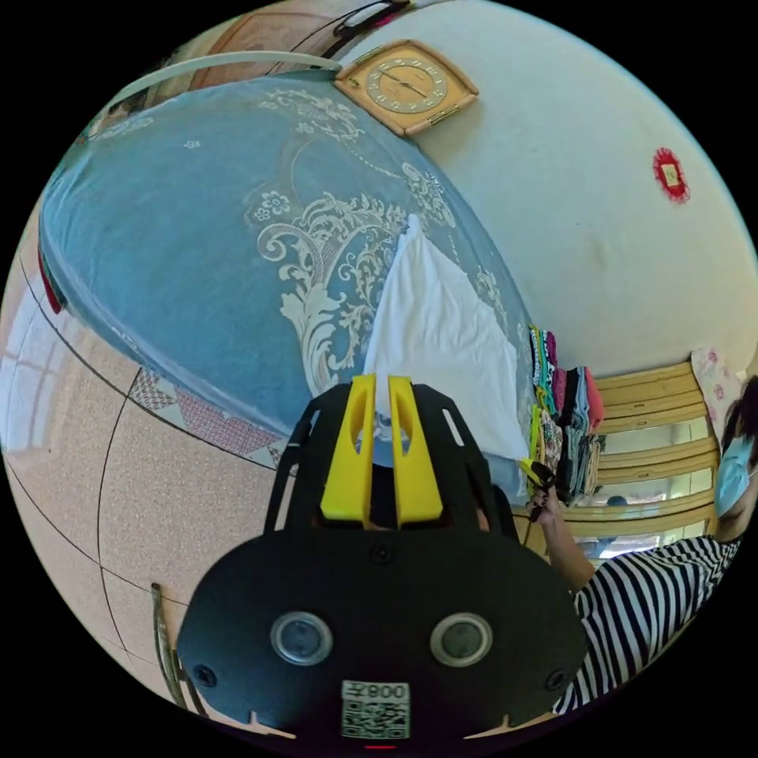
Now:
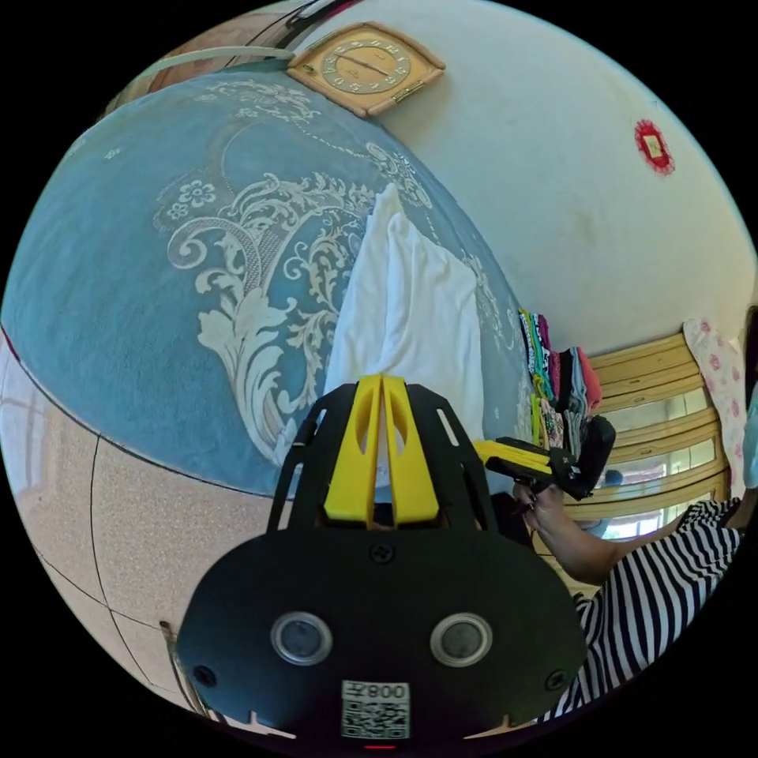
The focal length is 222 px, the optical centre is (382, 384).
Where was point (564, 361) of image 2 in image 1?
[570, 379]
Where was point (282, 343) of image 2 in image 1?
[335, 322]
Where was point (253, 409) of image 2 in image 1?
[311, 363]
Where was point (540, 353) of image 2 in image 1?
[545, 367]
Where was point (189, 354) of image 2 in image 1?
[273, 319]
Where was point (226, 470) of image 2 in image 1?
[284, 404]
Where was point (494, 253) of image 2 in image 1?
[511, 271]
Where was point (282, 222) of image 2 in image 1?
[337, 235]
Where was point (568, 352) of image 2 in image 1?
[575, 371]
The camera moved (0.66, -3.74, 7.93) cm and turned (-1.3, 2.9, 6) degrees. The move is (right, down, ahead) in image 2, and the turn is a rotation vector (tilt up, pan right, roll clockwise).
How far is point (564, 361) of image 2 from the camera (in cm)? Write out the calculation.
Match in image 1: (570, 379)
Lens distortion: too large to triangulate
Depth ~ 120.2 cm
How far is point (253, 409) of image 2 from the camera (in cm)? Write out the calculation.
Match in image 1: (311, 363)
Lens distortion: too large to triangulate
Depth ~ 14.6 cm
